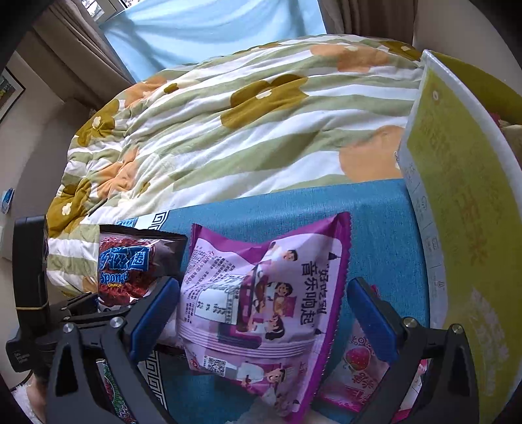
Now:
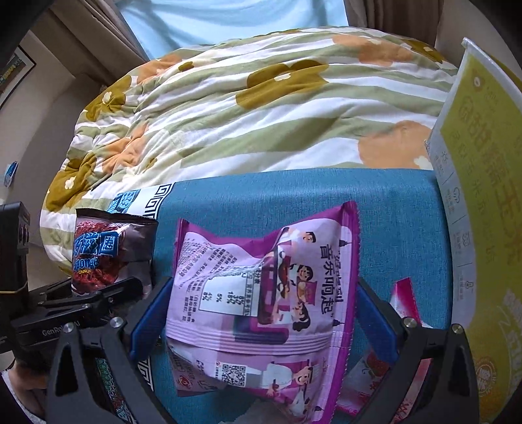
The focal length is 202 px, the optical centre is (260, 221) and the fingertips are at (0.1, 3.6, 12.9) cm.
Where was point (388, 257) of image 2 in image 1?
[362, 265]
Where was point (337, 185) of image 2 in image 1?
[312, 205]
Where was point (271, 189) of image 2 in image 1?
[254, 213]
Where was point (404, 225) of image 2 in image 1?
[377, 236]
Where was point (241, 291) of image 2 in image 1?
[224, 304]
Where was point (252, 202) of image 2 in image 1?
[238, 226]
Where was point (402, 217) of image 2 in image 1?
[374, 228]
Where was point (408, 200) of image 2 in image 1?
[379, 212]
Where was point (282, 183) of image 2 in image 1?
[264, 207]
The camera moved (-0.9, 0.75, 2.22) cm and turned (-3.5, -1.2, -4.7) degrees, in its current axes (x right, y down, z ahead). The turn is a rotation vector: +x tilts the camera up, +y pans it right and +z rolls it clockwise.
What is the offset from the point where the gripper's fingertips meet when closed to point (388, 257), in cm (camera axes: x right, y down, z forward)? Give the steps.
Same point in image 1: (362, 265)
Lens distortion: too large to triangulate
Depth: about 11.8 cm
Right of the camera: about 8.8 cm
Down from the camera: about 2.5 cm
Offset = (right, down, depth) - fingertips = (8.8, 2.5, 11.8) - (0.1, 3.6, 12.9) = (8.7, -1.1, -1.1) cm
Would closing now pinch that exact spot? no
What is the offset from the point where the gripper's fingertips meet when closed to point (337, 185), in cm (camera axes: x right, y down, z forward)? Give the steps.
Same point in image 1: (312, 205)
Lens distortion: too large to triangulate
Depth: about 14.4 cm
Right of the camera: about 5.8 cm
Down from the camera: about -2.8 cm
Offset = (right, down, depth) - fingertips = (5.8, -2.8, 14.4) - (0.1, 3.6, 12.9) = (5.7, -6.4, 1.5) cm
Would closing now pinch that exact spot? no
